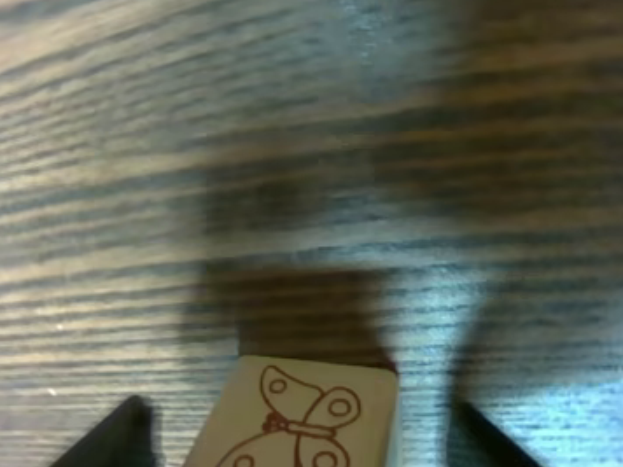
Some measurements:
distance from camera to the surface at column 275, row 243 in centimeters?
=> 9.2 cm
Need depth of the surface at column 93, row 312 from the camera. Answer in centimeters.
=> 11.1 cm
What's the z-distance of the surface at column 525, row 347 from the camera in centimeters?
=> 9.0 cm
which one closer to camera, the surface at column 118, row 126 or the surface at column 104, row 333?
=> the surface at column 118, row 126
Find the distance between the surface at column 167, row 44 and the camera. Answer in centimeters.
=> 7.9 cm
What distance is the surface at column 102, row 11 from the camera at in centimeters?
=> 7.9 cm
